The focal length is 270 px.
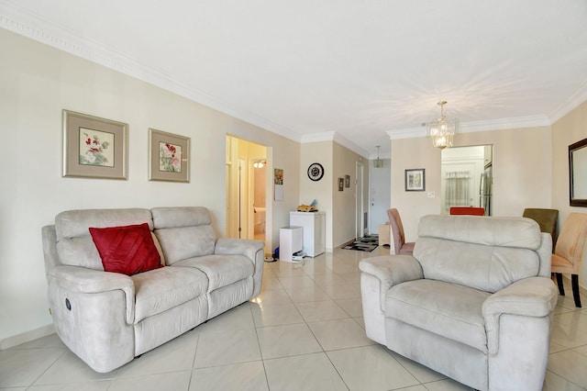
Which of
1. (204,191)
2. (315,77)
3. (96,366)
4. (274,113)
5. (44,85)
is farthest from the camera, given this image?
(274,113)

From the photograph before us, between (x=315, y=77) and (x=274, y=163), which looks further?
(x=274, y=163)

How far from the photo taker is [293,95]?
3506mm

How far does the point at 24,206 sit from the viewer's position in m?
2.04

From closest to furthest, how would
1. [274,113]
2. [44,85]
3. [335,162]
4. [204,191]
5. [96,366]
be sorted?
[96,366], [44,85], [204,191], [274,113], [335,162]

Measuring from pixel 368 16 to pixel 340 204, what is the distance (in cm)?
431

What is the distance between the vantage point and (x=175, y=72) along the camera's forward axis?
2904 millimetres

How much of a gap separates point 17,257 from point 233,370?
1.81 metres

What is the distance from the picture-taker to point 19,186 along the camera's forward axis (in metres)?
2.02

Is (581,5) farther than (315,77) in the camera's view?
No

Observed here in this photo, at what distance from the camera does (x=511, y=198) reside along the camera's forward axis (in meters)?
4.52

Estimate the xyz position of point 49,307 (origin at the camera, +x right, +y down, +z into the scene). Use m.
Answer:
(-1.95, 0.89, 2.17)

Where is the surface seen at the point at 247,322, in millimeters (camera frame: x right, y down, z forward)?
(-417, 1144, 2439)

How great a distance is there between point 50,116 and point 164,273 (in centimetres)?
156

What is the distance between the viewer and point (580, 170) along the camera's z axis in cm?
339

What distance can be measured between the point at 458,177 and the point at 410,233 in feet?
9.96

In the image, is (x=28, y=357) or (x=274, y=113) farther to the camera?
(x=274, y=113)

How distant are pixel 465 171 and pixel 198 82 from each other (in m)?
6.83

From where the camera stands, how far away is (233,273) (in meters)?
2.55

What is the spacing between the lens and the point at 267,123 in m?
4.64

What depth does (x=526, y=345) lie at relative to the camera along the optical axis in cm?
136

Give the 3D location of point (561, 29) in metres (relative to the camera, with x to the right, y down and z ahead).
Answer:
(2.08, -1.28, 2.10)

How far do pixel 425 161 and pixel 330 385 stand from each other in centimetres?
453
